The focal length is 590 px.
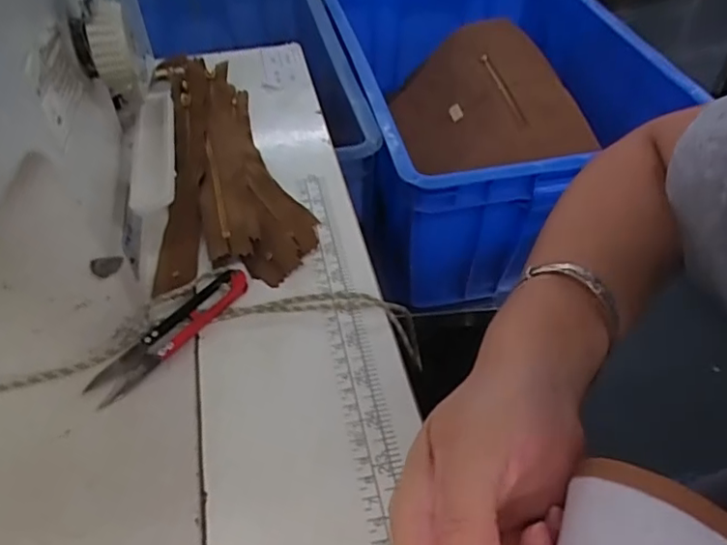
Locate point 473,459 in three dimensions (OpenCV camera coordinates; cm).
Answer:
(4.0, 6.8, 21.4)

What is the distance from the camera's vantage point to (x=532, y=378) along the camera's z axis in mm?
251

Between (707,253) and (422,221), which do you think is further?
(422,221)

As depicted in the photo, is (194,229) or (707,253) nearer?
(707,253)

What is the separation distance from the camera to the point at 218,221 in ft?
1.272

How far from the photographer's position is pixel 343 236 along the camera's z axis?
39.6 centimetres

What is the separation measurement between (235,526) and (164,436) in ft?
0.201

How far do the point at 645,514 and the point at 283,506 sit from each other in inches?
6.12

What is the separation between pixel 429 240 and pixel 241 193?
0.256m

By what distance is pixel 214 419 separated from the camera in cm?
30.6

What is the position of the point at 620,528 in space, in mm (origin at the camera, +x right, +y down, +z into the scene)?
(89, 88, 204)

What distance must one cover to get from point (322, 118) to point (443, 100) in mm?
318

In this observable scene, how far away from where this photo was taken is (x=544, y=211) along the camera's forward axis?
23.46 inches

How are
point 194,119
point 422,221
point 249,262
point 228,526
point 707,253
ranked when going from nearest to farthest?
point 228,526, point 707,253, point 249,262, point 194,119, point 422,221

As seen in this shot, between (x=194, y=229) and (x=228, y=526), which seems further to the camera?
(x=194, y=229)

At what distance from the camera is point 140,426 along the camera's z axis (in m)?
0.302

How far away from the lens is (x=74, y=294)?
0.973 feet

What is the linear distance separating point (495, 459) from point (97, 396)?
21.4cm

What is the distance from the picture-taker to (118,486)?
0.919 feet

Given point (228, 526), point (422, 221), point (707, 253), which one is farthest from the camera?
point (422, 221)

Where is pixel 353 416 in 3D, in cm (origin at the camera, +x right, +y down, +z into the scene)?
(-0.5, 7.5, 30.6)

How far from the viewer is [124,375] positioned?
32.2cm

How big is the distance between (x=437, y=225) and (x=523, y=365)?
34.3 cm
